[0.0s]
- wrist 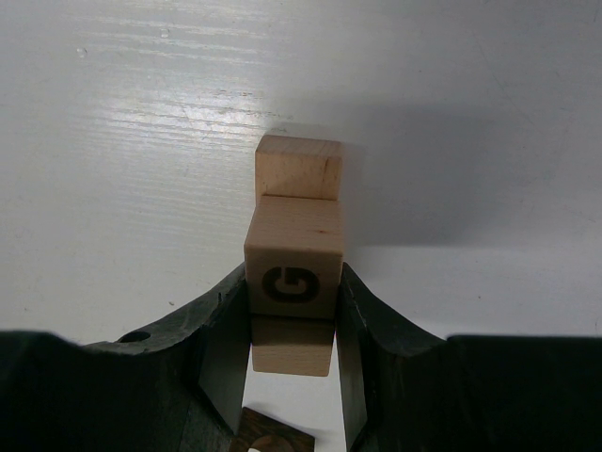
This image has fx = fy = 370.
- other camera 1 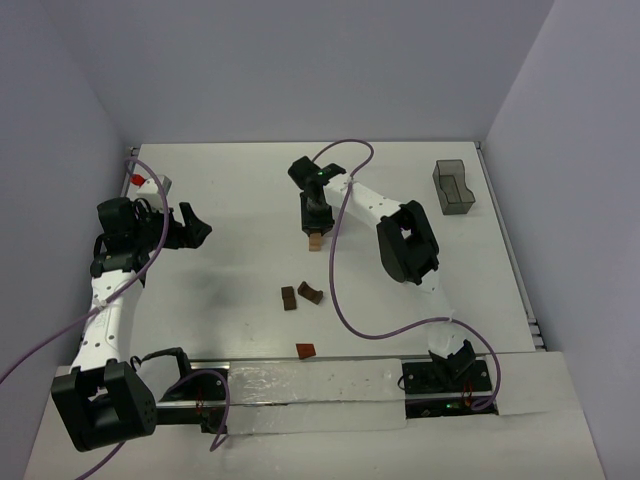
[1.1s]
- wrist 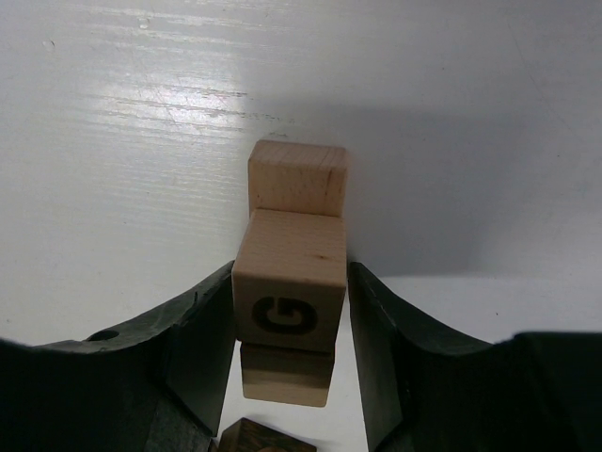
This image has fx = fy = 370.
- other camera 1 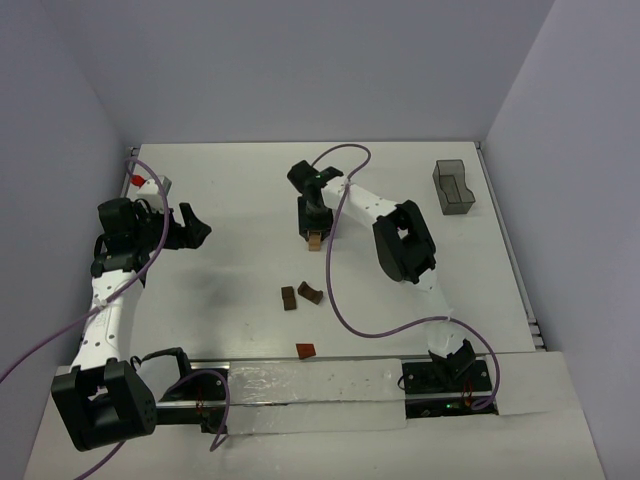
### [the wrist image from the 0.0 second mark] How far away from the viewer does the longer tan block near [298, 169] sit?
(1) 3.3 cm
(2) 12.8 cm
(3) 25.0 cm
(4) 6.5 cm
2

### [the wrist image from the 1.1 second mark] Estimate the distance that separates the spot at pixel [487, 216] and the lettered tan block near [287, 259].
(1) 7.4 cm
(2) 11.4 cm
1

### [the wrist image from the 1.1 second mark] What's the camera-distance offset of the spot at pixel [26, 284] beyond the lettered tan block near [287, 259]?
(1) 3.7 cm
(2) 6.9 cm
2

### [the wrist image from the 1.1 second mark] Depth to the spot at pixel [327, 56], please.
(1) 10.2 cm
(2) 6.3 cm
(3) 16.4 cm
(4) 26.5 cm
1

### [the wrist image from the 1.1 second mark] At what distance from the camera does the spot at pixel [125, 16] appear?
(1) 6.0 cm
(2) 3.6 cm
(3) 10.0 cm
3

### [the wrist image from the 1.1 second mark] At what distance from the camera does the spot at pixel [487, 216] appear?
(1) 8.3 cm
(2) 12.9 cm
2

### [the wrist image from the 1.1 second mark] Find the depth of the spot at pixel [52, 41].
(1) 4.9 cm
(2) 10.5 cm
2

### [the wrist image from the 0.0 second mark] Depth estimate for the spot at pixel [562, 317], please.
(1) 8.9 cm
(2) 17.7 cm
2

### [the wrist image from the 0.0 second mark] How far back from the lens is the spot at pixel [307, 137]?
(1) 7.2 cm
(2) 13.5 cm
2

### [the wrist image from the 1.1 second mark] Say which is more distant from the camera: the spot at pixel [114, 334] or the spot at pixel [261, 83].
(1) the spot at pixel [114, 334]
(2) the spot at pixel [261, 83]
2

